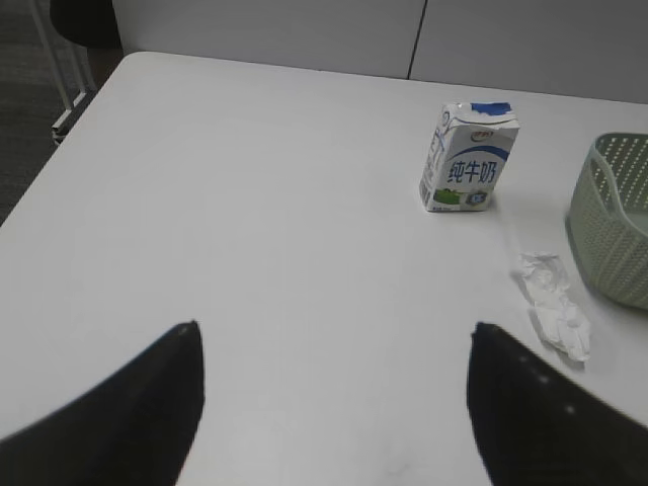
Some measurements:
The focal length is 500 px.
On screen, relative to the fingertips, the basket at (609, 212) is higher.
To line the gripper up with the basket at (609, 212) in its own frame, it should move 233 mm to the right and 62 mm down.
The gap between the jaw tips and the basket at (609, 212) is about 385 mm.
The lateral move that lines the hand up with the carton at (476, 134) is 131 mm to the right.
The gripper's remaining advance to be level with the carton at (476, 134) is 355 mm.
